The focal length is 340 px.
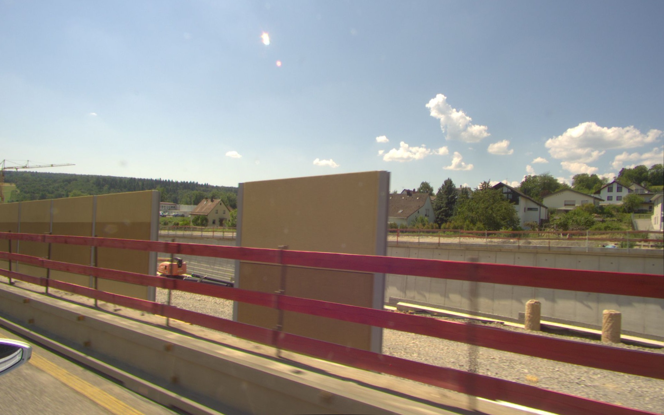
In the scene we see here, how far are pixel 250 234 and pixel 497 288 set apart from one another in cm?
2233

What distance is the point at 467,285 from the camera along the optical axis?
27.4m

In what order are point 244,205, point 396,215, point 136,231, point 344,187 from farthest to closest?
point 396,215 → point 136,231 → point 244,205 → point 344,187

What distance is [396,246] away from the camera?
3116cm

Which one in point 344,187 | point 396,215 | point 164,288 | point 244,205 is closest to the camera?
point 344,187

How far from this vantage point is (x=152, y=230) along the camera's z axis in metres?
13.7

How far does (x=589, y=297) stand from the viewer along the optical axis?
76.3 feet

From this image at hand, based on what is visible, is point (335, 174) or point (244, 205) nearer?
point (335, 174)

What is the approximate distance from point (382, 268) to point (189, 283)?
89.1ft

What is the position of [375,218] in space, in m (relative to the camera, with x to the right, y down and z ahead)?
(1.09, 0.12, 8.48)

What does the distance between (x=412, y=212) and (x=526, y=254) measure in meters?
38.6

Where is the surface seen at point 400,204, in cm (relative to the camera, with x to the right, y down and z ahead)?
(1424, -179, 7035)

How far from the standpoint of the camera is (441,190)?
75405 millimetres

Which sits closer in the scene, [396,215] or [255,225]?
[255,225]

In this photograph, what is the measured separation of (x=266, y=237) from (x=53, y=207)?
16331mm

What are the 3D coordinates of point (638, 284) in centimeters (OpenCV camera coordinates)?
(1988, 443, 2207)

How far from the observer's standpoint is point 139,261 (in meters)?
14.1

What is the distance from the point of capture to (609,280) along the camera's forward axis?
75.1 ft

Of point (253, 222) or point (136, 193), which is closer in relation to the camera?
point (253, 222)

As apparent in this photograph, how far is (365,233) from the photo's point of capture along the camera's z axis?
8580 millimetres

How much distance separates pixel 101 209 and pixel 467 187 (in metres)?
65.0

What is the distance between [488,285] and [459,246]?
141 inches

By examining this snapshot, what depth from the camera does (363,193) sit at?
28.4 feet
